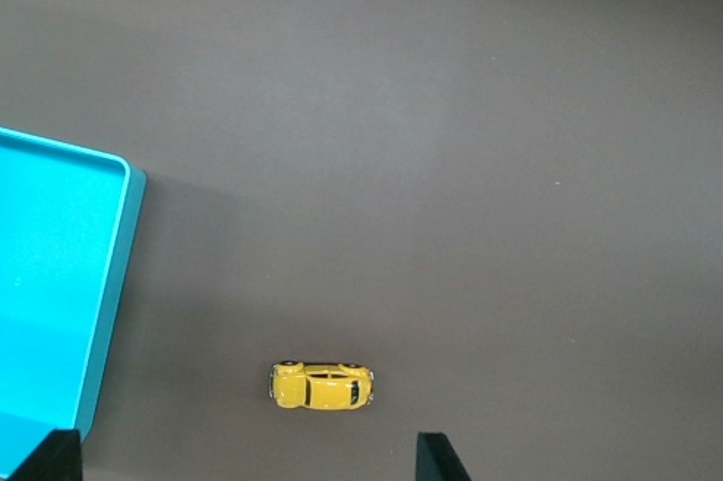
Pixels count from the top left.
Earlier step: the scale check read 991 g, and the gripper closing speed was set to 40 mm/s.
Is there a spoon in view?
No, there is no spoon in view.
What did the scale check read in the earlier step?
991 g
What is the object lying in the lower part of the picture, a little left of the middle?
It is a small yellow toy car.
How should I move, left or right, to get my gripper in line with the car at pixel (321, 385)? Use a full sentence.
Aligning the TCP with the car at pixel (321, 385) requires a shift to the right.
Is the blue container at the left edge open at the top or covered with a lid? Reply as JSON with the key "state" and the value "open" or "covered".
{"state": "open"}
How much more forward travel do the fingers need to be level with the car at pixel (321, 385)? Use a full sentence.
Projected onto the approach axis, the distance from the fingertips to the car at pixel (321, 385) comes to 40.0 cm.
